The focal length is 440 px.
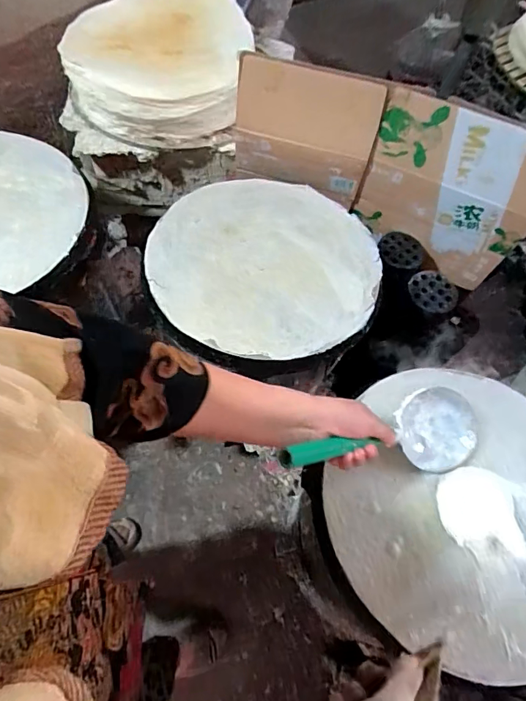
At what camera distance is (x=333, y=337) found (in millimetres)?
688

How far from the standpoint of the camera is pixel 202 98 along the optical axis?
0.997 m

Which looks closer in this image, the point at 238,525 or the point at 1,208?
the point at 1,208

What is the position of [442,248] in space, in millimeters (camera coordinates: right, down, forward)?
(413, -236, 1020)

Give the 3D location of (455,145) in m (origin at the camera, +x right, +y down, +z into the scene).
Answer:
(0.356, -0.378, 0.817)

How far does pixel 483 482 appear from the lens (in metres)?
0.589

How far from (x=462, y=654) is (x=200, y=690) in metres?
0.923

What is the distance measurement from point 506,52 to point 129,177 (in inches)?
52.60

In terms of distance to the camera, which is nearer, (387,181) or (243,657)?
(387,181)

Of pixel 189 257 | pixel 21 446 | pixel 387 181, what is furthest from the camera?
pixel 387 181

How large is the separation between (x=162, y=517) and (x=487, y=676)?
1050 millimetres

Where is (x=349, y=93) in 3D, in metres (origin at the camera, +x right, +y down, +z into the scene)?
(0.171, -0.508, 0.878)

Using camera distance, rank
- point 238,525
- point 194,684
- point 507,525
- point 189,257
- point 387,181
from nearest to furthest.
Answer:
point 507,525
point 189,257
point 387,181
point 194,684
point 238,525

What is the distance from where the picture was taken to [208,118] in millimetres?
1017

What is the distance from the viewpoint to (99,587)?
343 mm

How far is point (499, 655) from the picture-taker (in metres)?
0.507

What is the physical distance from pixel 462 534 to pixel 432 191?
2.207 feet

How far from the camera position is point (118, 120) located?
1.030 meters

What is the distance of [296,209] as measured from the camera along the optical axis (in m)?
0.849

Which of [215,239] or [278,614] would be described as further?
[278,614]

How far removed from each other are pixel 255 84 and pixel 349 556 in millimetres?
883

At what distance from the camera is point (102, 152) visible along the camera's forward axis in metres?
1.034

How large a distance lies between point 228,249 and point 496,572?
0.601 m
